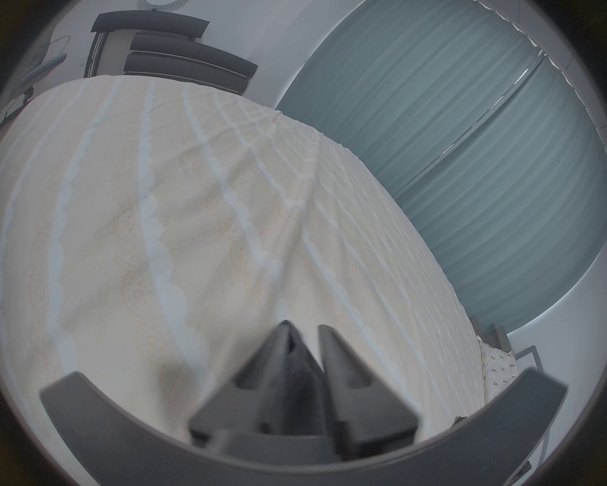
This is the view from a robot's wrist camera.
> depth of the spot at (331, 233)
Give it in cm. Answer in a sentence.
In this image, the depth of the spot at (331, 233) is roughly 23.1 cm.
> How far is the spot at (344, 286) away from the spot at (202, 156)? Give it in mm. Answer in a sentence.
The estimated distance from the spot at (202, 156) to the spot at (344, 286) is 227 mm.
